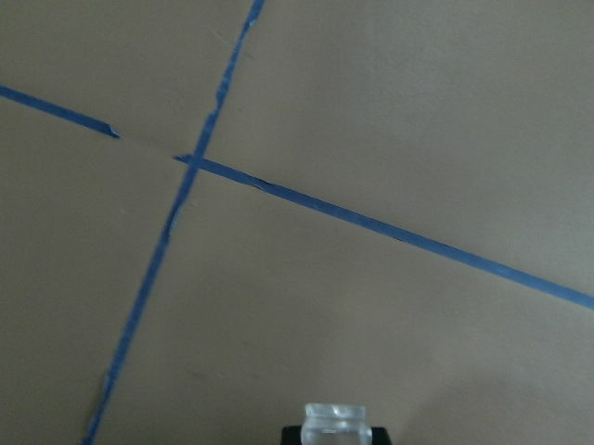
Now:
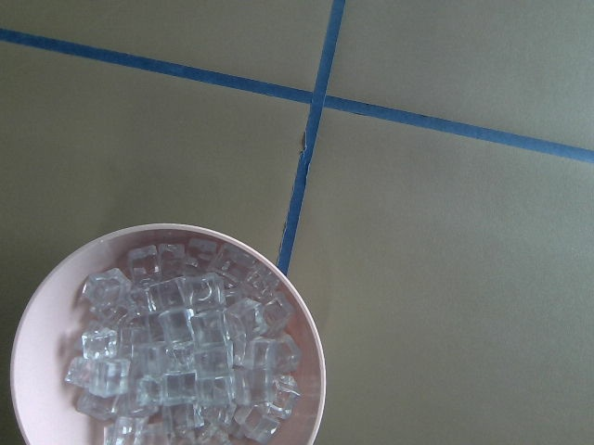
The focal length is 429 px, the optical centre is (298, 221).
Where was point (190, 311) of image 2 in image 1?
out of view
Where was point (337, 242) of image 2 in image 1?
out of view
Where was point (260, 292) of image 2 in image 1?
out of view
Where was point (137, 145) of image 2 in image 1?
[455, 339]
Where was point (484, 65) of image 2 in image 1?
out of view
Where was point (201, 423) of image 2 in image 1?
out of view
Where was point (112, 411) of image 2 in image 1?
out of view
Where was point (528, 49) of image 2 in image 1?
out of view
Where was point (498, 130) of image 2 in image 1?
out of view
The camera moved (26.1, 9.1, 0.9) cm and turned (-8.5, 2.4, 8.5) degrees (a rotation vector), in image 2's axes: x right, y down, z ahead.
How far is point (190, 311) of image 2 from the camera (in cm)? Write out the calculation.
In image 1: out of view, so can't triangulate
Depth by eye: about 30.9 cm
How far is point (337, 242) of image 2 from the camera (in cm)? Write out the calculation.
In image 1: out of view, so can't triangulate
Depth by eye: about 36.6 cm
